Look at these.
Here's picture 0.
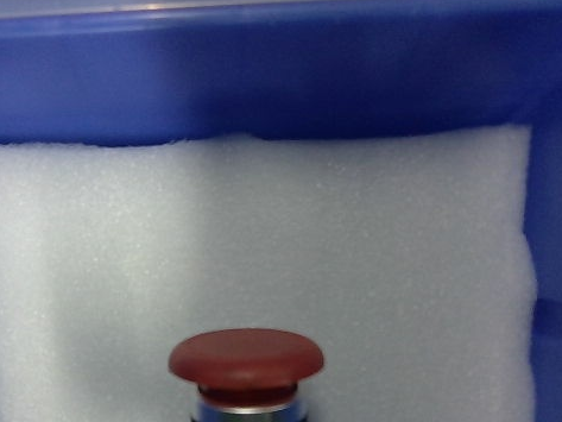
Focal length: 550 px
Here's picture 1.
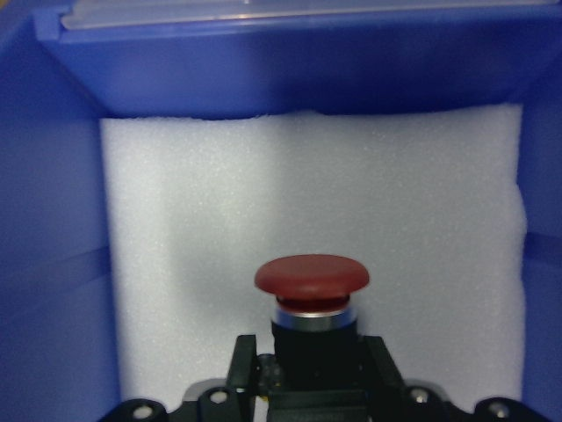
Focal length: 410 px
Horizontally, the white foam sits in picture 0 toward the right.
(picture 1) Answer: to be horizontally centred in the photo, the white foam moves left.
